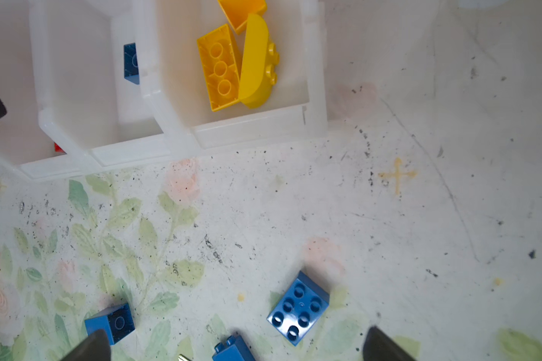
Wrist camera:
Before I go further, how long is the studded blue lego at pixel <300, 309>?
About 51 millimeters
